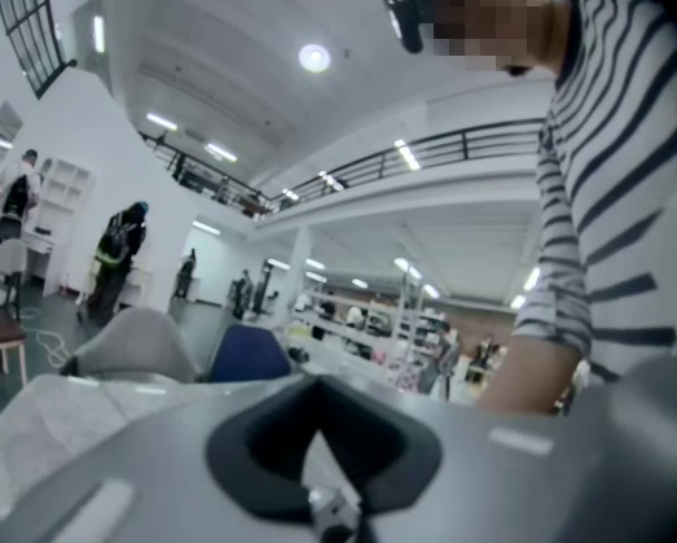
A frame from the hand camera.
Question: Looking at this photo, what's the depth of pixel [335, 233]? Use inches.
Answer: Somewhere near 174.4 in.

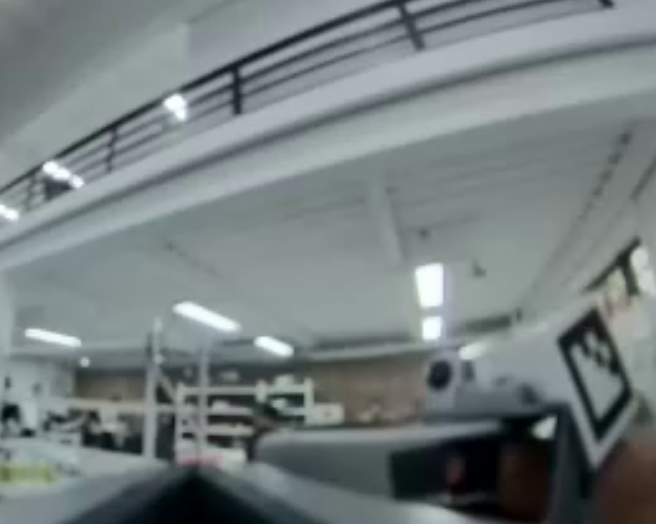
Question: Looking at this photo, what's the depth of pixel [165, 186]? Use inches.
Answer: Somewhere near 93.8 in.

